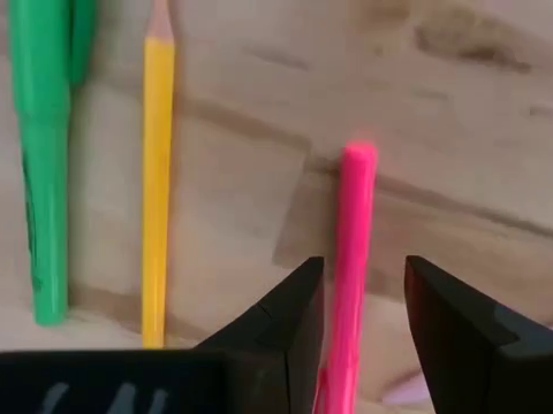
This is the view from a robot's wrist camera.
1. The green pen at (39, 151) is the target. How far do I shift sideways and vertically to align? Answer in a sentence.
The lateral and vertical move bringing the gripper in line with the green pen at (39, 151) is 3.5 inches left and 1.4 inches up.
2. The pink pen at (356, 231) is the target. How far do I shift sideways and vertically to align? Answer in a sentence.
The lateral and vertical move bringing the gripper in line with the pink pen at (356, 231) is 0.1 inches left and 0.4 inches up.
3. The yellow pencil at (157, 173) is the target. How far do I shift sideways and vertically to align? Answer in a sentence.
The lateral and vertical move bringing the gripper in line with the yellow pencil at (157, 173) is 2.4 inches left and 1.1 inches up.
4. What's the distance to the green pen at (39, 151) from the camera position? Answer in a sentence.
The camera depth at the green pen at (39, 151) is 3.9 inches.
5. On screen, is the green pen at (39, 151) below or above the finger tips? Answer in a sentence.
In the photo, the green pen at (39, 151) is above the finger tips.
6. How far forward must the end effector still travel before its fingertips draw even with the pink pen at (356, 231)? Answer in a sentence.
Counting only the direction the gripper points, the pink pen at (356, 231) is ahead of the jaw tips by 0.3 inches.
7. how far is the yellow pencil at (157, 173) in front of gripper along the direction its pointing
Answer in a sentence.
Looking down the gripper's axis, the fingertips are behind the yellow pencil at (157, 173) by 0.2 inches.
